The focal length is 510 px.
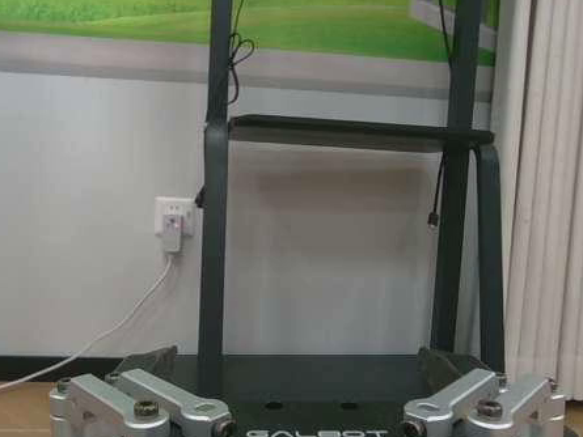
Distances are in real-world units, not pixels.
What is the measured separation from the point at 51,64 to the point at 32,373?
0.684 metres

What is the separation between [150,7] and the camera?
3.630ft

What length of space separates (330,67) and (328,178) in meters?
0.249

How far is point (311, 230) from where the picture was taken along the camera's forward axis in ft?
3.906

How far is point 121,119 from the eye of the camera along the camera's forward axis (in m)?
1.115

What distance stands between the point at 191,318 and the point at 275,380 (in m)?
0.263

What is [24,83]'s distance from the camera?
1.083m

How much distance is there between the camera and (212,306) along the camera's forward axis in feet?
2.832

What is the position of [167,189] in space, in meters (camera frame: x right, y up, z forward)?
(-0.279, 0.065, 1.139)

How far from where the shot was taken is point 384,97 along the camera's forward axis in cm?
119.0

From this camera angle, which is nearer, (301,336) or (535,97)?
(535,97)

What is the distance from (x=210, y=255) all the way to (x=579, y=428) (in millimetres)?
849

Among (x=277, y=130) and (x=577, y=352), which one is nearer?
(x=277, y=130)

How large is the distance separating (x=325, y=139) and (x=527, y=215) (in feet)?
1.572

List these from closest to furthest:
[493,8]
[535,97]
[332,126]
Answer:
[332,126] → [535,97] → [493,8]

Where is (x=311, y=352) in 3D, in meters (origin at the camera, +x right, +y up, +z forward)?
(0.046, -0.322, 1.216)

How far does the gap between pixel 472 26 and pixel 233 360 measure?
866 millimetres

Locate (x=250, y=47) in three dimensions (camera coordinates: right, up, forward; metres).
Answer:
(-0.091, 0.375, 1.136)

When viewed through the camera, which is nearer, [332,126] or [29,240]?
[332,126]

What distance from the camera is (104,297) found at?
1.137 metres

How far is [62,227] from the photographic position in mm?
1115

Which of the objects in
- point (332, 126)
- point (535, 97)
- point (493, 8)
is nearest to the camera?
point (332, 126)

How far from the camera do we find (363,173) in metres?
1.197
